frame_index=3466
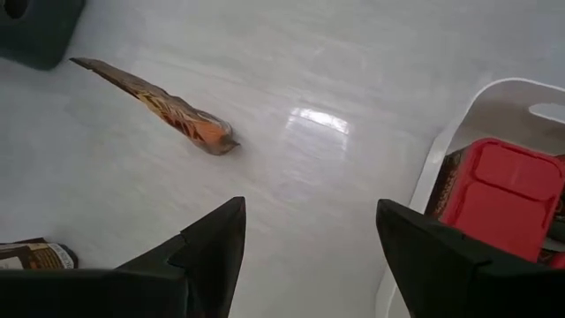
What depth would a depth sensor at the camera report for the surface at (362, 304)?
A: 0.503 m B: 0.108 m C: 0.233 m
C
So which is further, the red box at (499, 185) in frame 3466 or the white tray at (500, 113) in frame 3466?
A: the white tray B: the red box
A
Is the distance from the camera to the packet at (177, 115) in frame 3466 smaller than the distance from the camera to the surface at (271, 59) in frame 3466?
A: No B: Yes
B
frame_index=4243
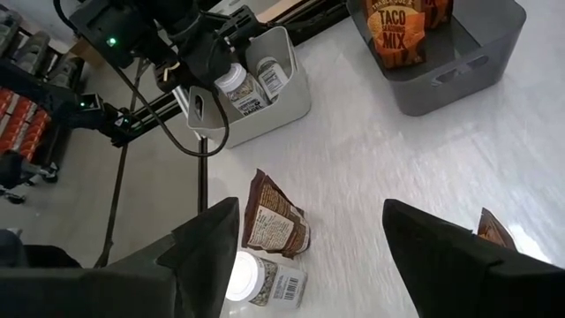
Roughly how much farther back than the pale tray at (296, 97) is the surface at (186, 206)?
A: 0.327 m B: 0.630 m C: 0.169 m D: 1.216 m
D
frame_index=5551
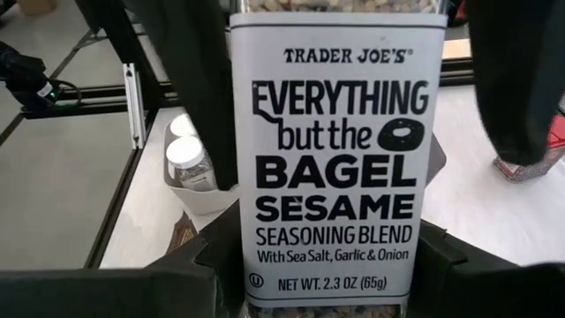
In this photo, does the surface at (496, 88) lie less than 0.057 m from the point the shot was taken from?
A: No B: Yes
A
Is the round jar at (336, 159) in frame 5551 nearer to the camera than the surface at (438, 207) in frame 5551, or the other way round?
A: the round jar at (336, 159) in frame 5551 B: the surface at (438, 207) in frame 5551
A
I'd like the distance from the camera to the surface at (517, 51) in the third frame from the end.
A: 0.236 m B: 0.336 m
A
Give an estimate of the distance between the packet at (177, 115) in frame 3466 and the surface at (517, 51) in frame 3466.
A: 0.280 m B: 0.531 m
A
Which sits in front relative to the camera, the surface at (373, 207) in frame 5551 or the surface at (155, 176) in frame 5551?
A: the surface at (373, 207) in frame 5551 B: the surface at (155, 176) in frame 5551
A
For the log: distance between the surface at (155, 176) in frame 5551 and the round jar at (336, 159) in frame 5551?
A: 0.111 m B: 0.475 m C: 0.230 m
B
